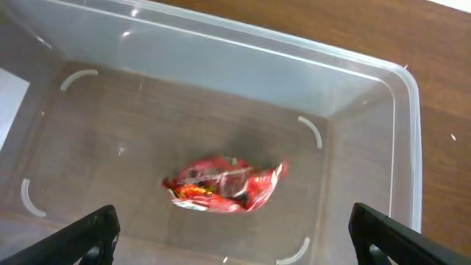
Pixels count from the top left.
Q: Left or right: which way must the jaws travel to line up with the red wrapper?
A: Left
Q: From the fingertips, how far forward (along the gripper axis) is the red wrapper?
A: 8.6 cm
